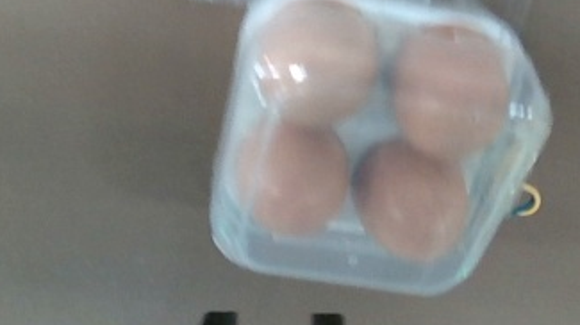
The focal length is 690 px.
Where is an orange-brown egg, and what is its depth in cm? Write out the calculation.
Location: (450, 81)
Endpoints: (451, 27), (451, 158)
Size in the image = 158 - 27 = 131 px
Real size: about 4.6 cm
Depth = focal length * real size / size in the image = 690 * 4.6 / 131 = 24.2 cm
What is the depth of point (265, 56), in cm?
23.5
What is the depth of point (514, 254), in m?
0.326
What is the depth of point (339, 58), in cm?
23.5
